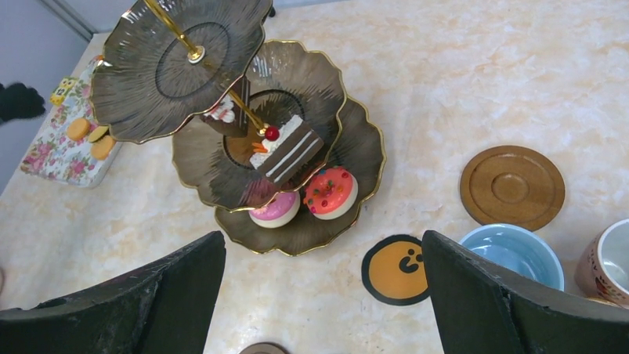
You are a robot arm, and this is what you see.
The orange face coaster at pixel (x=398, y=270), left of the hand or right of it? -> Right.
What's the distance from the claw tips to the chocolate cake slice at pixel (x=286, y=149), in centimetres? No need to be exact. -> 18cm.
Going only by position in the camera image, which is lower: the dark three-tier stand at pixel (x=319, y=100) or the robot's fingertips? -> The robot's fingertips.
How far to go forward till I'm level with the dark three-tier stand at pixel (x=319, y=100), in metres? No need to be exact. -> 0.22m.
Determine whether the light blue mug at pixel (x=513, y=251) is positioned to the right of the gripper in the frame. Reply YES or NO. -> YES.
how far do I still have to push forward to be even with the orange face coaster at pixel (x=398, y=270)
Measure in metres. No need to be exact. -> 0.10m.
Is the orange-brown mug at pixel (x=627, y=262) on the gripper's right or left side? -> Right.
